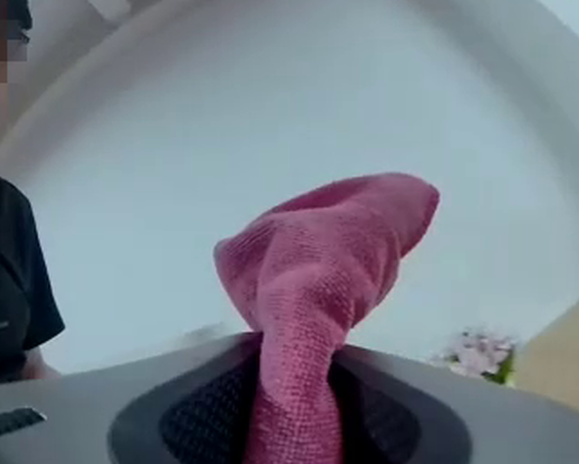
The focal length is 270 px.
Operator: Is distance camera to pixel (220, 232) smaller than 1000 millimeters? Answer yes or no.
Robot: yes
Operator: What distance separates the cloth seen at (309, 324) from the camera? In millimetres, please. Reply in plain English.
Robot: It's about 88 millimeters away.
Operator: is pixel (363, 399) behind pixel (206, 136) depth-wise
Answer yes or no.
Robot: no
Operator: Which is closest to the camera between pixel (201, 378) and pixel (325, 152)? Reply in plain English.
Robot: pixel (201, 378)
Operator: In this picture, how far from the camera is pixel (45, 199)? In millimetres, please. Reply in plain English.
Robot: 1108 millimeters, roughly.
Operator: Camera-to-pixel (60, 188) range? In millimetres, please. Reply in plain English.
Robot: Roughly 1083 millimeters from the viewpoint.
